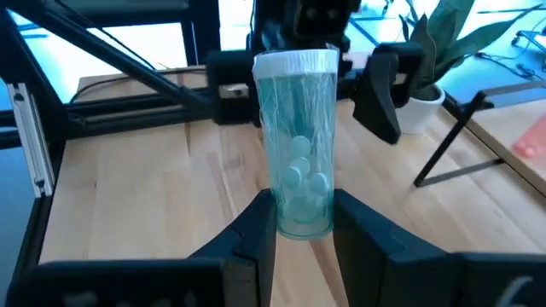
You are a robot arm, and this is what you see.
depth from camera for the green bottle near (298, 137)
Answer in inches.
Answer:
Around 3.7 inches
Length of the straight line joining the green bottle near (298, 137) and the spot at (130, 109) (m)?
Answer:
Around 0.480 metres
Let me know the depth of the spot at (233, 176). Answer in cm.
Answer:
Around 42.5 centimetres
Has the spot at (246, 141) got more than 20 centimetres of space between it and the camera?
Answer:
Yes
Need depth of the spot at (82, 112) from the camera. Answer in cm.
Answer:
Around 46.7 centimetres
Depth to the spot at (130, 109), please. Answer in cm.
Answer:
Around 48.6 centimetres
